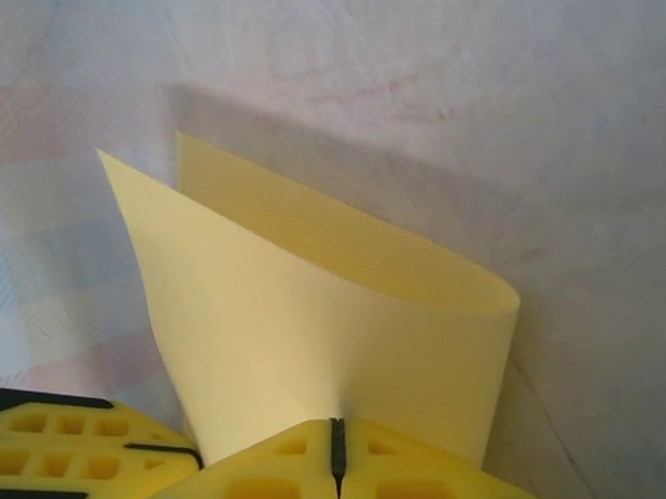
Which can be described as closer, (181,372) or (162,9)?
(162,9)

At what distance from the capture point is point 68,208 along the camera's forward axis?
7.66 inches

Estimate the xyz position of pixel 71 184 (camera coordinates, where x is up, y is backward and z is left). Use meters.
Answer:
(0.024, -0.187, 0.095)

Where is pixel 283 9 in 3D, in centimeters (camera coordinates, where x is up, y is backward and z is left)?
(4.2, -9.1, 0.9)

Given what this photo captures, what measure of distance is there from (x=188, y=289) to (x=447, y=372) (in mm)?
74

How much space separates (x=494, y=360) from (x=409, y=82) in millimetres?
42

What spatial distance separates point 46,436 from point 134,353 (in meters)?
0.040

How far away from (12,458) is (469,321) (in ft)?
0.451

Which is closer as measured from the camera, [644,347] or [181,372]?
[644,347]

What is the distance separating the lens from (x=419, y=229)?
0.268 ft

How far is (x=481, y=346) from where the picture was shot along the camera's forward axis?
0.073 meters

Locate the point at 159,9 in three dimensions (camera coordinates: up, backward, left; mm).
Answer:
(55, -119, 40)

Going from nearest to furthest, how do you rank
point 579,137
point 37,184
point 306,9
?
1. point 579,137
2. point 306,9
3. point 37,184

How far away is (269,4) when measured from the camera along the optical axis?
0.093 m

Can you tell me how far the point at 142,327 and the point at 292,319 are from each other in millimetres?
94

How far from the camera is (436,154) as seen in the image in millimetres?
76

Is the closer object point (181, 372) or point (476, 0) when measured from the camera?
point (476, 0)

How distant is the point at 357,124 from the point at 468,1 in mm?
25

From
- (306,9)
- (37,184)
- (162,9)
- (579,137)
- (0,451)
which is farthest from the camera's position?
(37,184)

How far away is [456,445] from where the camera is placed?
0.079m

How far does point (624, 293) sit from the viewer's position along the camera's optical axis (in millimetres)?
62

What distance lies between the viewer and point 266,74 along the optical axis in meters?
0.098

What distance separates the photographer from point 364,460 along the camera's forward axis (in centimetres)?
7.4
